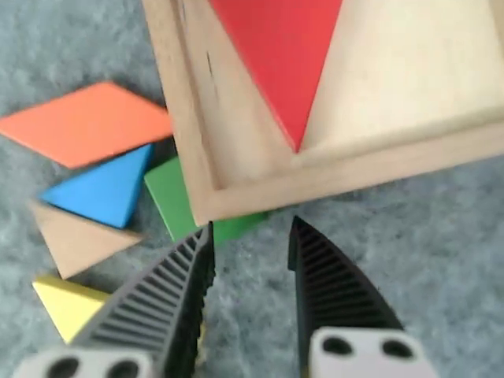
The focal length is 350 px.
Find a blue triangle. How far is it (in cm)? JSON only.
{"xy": [101, 191], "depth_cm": 13.4}
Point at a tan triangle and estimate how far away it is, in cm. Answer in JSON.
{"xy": [75, 236], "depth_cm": 13.9}
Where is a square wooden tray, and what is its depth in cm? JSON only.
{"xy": [353, 169], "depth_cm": 11.8}
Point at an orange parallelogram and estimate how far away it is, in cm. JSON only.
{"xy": [87, 123], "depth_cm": 13.2}
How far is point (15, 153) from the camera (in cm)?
14.4
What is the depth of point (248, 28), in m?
0.12
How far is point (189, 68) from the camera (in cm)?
12.6
